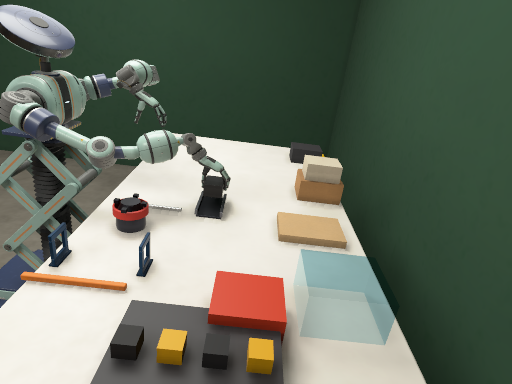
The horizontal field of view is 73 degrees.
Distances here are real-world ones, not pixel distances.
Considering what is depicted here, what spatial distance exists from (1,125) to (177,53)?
6.728ft

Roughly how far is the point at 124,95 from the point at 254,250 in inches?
114.67

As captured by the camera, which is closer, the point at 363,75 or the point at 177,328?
the point at 177,328

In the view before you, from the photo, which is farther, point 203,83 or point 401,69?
point 203,83

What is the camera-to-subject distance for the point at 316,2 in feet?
10.34

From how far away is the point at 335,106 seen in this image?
11.565 feet

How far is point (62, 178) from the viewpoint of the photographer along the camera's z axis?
150.4 centimetres

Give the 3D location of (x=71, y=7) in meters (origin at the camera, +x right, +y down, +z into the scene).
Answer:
(-1.697, -1.697, 3.201)

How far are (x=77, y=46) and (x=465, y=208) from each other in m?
3.53

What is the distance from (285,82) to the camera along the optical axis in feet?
11.28

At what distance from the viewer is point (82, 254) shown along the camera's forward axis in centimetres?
106.8

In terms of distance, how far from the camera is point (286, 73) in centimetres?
340.4

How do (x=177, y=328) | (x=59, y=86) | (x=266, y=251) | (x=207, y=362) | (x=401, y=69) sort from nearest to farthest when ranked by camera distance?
1. (x=207, y=362)
2. (x=177, y=328)
3. (x=266, y=251)
4. (x=59, y=86)
5. (x=401, y=69)

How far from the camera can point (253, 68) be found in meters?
3.39

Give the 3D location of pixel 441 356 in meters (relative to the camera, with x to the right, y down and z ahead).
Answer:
(0.725, 0.643, 1.359)

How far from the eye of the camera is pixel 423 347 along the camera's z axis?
149.0 centimetres

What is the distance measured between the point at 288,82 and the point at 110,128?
1.91 metres

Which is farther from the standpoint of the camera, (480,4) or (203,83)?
(203,83)

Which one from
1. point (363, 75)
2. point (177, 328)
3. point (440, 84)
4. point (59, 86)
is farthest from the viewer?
point (363, 75)

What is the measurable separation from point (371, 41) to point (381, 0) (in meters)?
0.28

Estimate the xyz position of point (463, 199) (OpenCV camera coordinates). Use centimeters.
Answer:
(79.9, 2.9, 134.0)

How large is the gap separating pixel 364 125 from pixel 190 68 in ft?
5.89

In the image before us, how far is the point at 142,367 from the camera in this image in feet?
2.23
